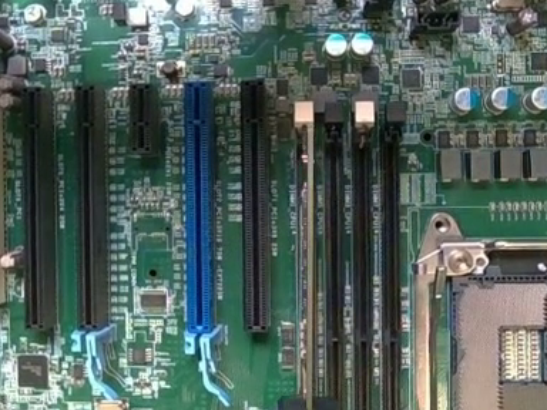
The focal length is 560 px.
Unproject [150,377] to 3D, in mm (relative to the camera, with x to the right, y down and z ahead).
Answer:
(-47, 66, 212)

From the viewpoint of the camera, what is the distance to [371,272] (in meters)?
0.21

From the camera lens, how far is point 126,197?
0.21 meters

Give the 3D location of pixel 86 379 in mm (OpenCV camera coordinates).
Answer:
(-72, 67, 213)

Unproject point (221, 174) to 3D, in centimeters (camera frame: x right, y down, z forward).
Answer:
(-1.9, -1.1, 21.0)

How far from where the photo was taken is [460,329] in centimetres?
20.4

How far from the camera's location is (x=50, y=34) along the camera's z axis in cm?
21.2

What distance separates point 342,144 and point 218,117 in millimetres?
47

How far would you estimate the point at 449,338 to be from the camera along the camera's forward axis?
0.673 ft

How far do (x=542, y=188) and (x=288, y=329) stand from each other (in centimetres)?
10.6

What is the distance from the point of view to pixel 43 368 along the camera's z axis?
21.3cm

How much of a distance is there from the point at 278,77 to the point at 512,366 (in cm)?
13.6

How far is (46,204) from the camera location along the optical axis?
0.21 metres

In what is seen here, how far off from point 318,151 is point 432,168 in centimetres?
4.2

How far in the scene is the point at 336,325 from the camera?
20.6 cm

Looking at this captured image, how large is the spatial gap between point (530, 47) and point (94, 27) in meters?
0.16

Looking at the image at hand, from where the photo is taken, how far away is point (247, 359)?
210mm

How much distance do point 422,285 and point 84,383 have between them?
0.435 feet
